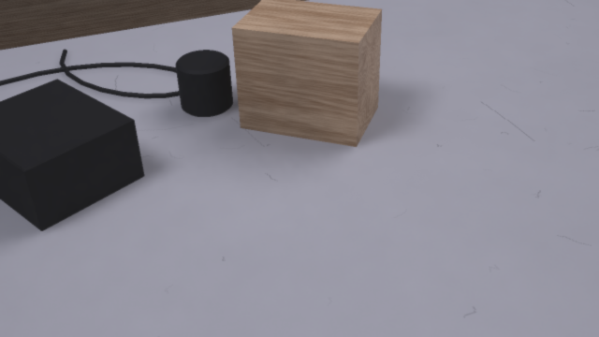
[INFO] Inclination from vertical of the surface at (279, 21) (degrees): 90 degrees
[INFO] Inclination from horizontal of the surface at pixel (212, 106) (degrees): 90 degrees
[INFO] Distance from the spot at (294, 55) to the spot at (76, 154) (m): 0.115 m
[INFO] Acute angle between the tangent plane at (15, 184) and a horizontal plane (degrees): 90 degrees
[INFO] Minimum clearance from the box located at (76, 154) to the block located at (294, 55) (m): 0.063 m
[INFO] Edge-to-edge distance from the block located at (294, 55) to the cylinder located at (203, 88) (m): 0.014 m
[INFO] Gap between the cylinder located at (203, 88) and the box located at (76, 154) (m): 0.054 m
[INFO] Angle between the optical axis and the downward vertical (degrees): 56 degrees
